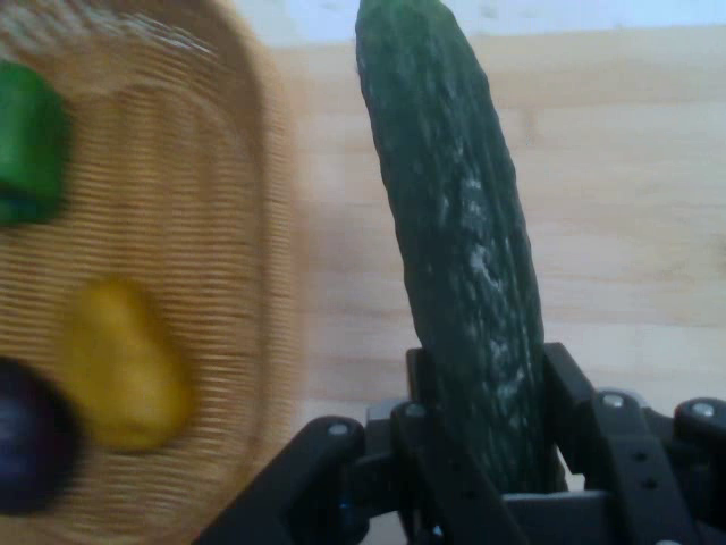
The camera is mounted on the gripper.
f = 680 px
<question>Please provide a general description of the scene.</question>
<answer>A black gripper holds a dark green cucumber above a pale wooden surface. To the left is a tan woven basket containing a green item, a yellow pear-shaped item and a dark purple, rounded item. The basket and its contents appear blurred.</answer>
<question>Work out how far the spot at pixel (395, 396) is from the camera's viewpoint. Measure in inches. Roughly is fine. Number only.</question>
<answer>14</answer>
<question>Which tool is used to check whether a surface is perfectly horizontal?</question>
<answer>A spirit level.</answer>
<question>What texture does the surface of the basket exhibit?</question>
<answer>A woven, ribbed texture.</answer>
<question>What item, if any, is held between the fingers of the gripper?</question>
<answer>A cucumber.</answer>
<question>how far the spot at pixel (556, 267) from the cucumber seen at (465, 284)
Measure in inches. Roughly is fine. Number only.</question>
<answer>9</answer>
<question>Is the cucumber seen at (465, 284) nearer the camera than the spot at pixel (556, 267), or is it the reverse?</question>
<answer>cucumber seen at (465, 284)</answer>
